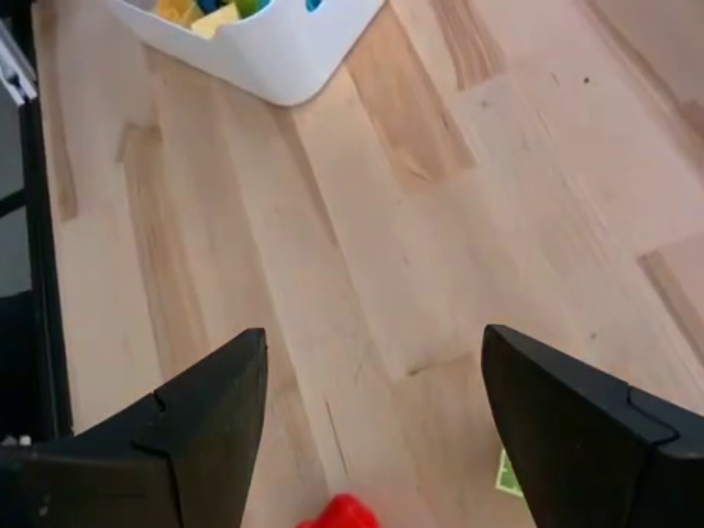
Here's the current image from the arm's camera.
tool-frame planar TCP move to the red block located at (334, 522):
Left 12mm, down 121mm
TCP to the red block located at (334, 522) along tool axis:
64mm
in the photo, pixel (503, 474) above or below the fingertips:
Below
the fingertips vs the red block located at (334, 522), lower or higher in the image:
Higher
